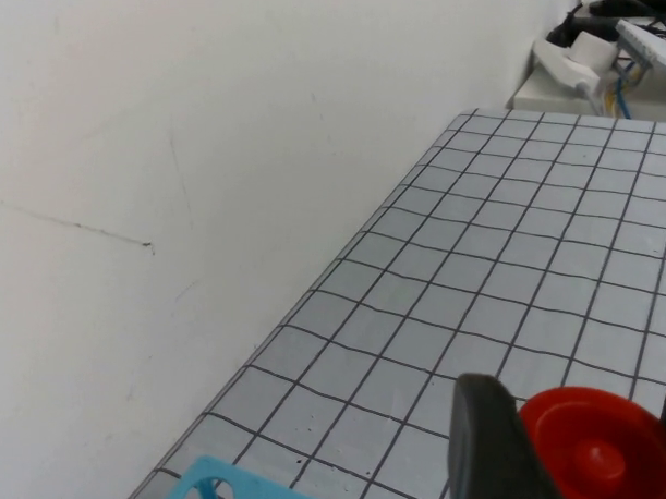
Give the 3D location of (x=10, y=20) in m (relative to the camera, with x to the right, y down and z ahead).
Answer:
(-0.130, -0.092, 0.270)

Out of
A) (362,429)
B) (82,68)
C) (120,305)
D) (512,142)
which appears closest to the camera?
(82,68)

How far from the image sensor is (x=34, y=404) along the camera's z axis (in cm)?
32.1

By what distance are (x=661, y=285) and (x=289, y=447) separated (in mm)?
334

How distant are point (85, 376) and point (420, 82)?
0.457m

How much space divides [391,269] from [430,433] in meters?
0.199

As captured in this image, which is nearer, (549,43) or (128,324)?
(128,324)

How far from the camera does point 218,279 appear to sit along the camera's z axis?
0.434m

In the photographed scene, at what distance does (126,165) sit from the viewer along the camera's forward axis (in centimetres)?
34.1

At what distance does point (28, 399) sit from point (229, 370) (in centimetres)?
17.1

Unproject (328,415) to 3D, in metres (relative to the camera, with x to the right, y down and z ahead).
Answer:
(-0.003, 0.112, 0.443)

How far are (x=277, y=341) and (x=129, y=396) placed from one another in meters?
0.151

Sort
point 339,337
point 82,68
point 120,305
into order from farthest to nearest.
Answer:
point 339,337 > point 120,305 > point 82,68

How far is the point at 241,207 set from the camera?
44.1cm

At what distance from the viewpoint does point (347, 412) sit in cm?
44.4

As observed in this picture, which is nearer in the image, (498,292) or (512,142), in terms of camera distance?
(498,292)

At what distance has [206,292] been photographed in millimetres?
426

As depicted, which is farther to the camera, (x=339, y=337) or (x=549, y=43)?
(x=549, y=43)

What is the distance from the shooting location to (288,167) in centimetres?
48.4

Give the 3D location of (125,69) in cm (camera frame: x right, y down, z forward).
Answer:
(-10.2, -8.9, 32.9)

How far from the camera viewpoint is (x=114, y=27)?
1.046ft

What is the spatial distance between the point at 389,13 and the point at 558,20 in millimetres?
669

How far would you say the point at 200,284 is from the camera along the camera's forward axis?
16.42 inches
